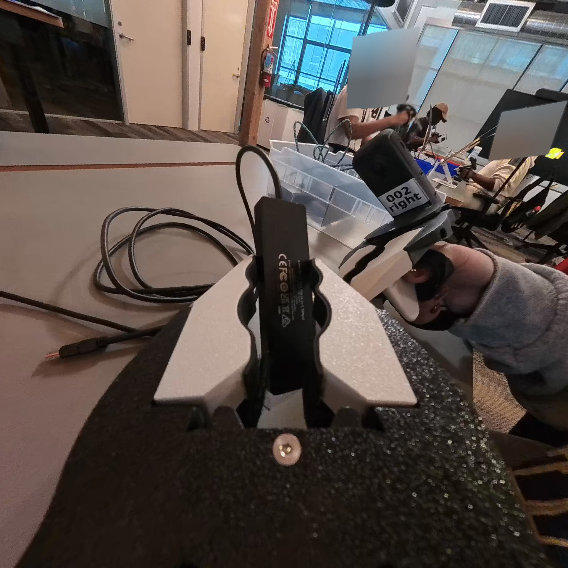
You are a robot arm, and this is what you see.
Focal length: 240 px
Comparing the point at (305,38) and the point at (422,236), the smaller distance from the camera belongs to the point at (422,236).
From where the picture was taken, the point at (195,3) is about 3.16 m away.
Taking depth into account, the point at (465,160) and the point at (185,101) are 4.09 m apart.
The photo places the point at (185,101) at a depth of 3.74 m.
Between the point at (106,140) and the point at (465,160), the lens is nearest to the point at (106,140).
